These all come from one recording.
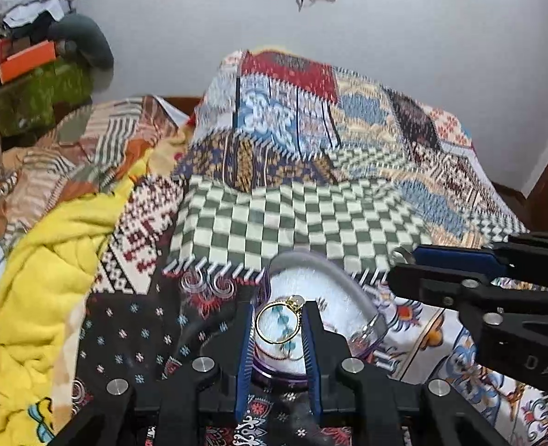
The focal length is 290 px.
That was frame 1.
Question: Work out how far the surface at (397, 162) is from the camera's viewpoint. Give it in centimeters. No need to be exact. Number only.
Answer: 47

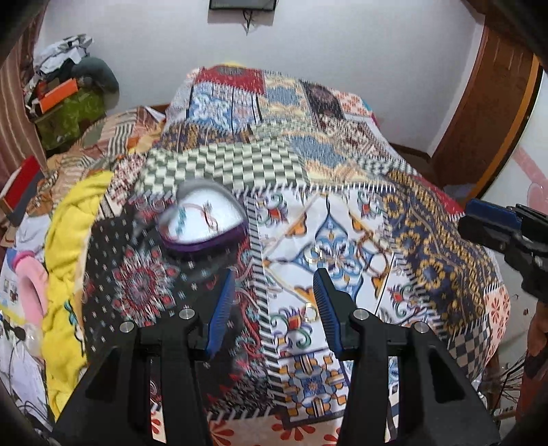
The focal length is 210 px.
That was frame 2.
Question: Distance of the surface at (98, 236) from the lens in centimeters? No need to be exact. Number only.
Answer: 21

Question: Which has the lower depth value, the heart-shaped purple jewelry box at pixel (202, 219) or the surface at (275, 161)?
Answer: heart-shaped purple jewelry box at pixel (202, 219)

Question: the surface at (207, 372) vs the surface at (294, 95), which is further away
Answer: surface at (294, 95)

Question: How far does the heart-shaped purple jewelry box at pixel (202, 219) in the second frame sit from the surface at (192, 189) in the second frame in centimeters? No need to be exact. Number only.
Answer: 5

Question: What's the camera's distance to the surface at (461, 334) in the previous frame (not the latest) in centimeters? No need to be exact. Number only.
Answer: 20

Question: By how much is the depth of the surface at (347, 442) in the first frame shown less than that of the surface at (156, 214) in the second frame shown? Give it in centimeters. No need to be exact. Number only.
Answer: 10

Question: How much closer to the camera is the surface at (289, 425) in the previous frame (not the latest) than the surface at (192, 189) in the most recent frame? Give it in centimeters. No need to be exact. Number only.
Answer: 10

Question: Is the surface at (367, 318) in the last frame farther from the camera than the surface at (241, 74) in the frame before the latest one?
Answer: No

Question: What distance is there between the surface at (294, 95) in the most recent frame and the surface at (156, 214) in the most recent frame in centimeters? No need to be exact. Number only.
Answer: 62

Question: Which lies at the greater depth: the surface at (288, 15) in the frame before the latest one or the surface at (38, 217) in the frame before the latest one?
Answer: surface at (288, 15) in the frame before the latest one

